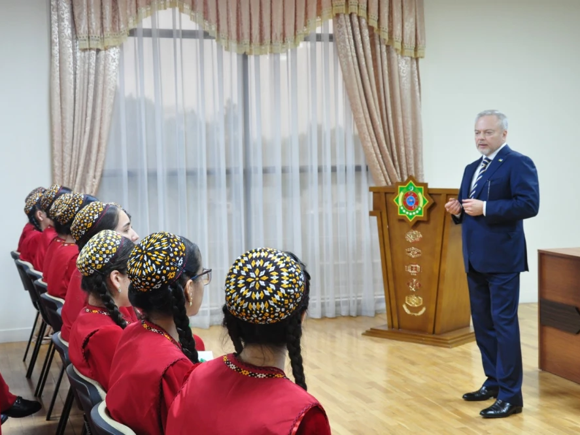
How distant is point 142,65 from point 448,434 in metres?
3.92

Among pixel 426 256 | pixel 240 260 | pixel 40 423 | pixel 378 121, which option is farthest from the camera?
pixel 378 121

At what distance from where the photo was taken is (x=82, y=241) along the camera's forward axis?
3233 millimetres

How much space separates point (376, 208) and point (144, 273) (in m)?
3.82

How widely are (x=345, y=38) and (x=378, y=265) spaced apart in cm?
208

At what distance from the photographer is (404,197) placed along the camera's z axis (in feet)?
17.6

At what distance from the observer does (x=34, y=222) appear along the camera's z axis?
524 cm

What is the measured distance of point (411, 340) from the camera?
5367 mm

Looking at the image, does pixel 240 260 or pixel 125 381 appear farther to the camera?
pixel 125 381

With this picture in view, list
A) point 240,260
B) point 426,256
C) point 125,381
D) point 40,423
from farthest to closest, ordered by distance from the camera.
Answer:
point 426,256 > point 40,423 > point 125,381 > point 240,260

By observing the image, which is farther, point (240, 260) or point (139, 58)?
point (139, 58)

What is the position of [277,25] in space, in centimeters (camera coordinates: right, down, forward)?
(-11, -167, 614)

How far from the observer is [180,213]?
19.8ft

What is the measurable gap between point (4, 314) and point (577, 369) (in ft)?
14.0

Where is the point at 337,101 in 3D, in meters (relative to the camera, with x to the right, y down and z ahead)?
(0.42, -1.05, 6.36)

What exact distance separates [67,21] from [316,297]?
123 inches

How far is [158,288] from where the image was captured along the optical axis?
6.56 ft

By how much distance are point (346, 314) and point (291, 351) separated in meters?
5.03

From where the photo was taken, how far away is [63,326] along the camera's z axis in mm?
2897

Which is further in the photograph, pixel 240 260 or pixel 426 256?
pixel 426 256

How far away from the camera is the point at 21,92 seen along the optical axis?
223 inches

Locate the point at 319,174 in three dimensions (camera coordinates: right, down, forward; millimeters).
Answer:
(267, -386, 6437)

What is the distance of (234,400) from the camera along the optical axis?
1407 millimetres
